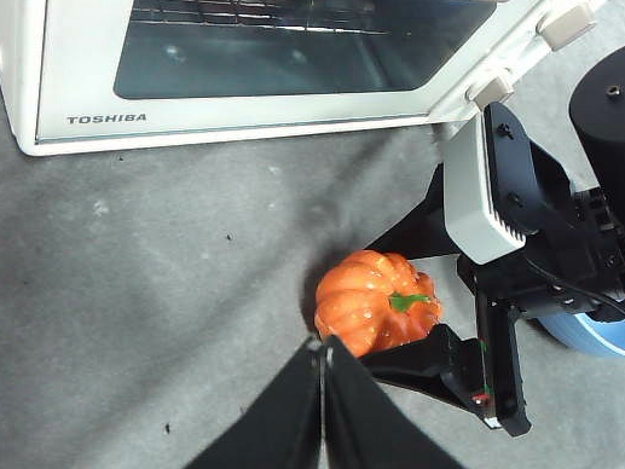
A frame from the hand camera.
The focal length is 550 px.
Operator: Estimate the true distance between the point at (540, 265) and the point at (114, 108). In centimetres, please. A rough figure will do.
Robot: 24
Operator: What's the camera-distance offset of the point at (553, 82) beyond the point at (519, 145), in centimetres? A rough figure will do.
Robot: 36
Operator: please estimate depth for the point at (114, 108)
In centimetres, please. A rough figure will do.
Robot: 29
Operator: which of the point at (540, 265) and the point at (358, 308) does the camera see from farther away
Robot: point at (358, 308)
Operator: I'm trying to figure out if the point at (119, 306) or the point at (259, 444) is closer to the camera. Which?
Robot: point at (259, 444)
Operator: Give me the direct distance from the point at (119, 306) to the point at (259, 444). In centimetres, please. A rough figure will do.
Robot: 25
